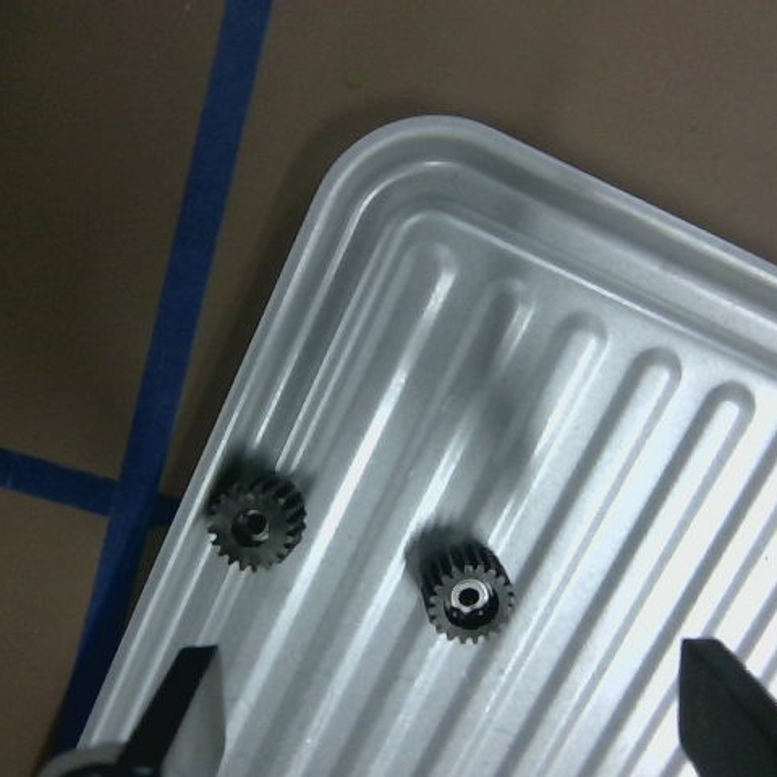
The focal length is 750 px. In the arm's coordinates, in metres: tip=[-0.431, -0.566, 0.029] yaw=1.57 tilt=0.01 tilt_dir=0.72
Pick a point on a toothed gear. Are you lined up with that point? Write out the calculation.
Toothed gear: at (254, 526)
Where the gripper would land: (439, 623)
Offset right in the image: about -0.043 m
Offset up in the image: about 0.024 m
Image right, in the arm's axes = (cos(yaw), sin(yaw)) = (cos(1.57), sin(1.57)) = (0.001, 1.000)
Image up, in the arm's axes = (-sin(yaw), cos(yaw)) = (-1.000, 0.001)
Move = offset right * image right + offset up * image up = -0.043 * (0.001, 1.000) + 0.024 * (-1.000, 0.001) = (-0.024, -0.043) m
New position = tip + move = (-0.431, -0.566) + (-0.024, -0.043) = (-0.455, -0.609) m
Length of the move = sqrt((-0.024)^2 + (-0.043)^2) = 0.049 m
Lined up (within 0.02 m)? 0.049 >= 0.02, so no
